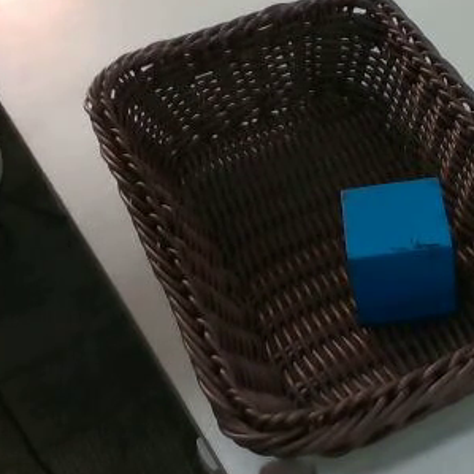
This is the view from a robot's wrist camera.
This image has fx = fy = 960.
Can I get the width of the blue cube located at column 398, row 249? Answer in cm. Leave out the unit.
4.9
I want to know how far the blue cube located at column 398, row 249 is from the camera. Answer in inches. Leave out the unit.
17.7
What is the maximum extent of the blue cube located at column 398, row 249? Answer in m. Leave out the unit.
0.069
